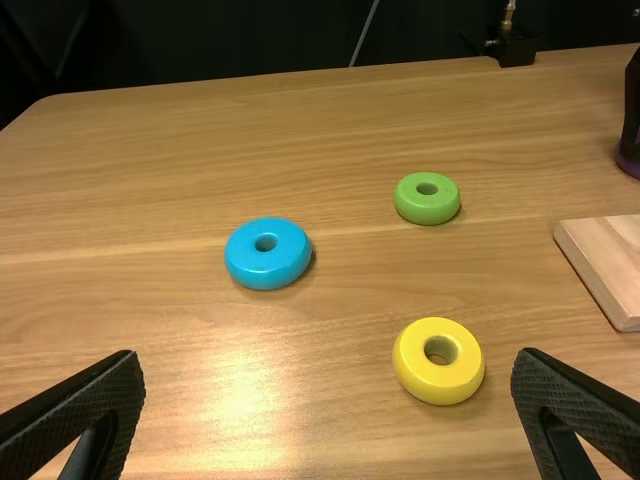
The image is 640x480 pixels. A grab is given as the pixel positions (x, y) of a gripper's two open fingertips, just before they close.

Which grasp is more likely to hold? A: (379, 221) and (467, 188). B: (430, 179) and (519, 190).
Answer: A

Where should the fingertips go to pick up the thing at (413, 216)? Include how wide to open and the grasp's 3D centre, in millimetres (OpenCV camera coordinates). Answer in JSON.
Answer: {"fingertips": [[380, 199], [472, 209]], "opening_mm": 74, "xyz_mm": [84, -28, 321]}

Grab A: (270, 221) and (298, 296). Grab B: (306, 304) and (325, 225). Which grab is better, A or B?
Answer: A

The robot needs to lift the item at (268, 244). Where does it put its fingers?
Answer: [[213, 273], [323, 246]]

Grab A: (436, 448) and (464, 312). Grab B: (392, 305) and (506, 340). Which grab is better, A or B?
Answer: A

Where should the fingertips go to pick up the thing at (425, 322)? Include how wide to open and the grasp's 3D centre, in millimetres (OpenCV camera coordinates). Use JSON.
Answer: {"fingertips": [[376, 348], [500, 389]], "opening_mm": 69, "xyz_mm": [62, 73, 217]}

